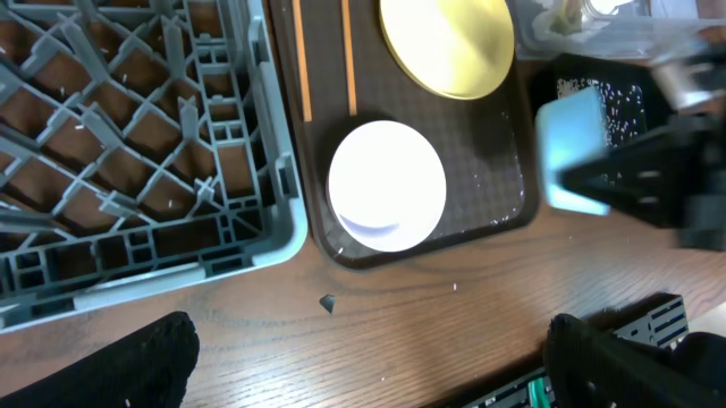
Prompt: Estimate the camera's range to the black tray @ (478, 130).
[A] 44.3 centimeters [B] 77.4 centimeters
Response: [A] 44.3 centimeters

Prompt: How far off are the gripper fingertips from the thin wooden chopstick @ (298, 32)?
[A] 33.7 centimeters [B] 59.6 centimeters [C] 19.0 centimeters [D] 10.7 centimeters
Response: [A] 33.7 centimeters

Prompt: What lateral offset do the fingertips have to make up to be aligned with the black tray @ (478, 130)?
[A] 13.5 centimeters left [B] 13.5 centimeters right
Response: [B] 13.5 centimeters right

